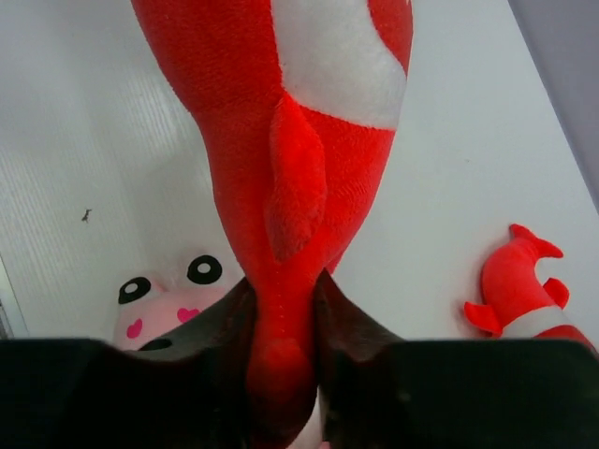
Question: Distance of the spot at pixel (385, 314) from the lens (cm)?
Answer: 40.3 centimetres

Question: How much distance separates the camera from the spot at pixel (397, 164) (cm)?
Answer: 44.0 centimetres

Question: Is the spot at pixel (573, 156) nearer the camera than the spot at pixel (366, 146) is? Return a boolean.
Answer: false

